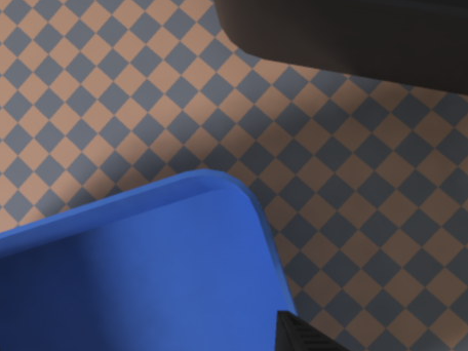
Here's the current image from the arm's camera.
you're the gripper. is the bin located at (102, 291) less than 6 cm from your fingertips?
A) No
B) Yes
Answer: A
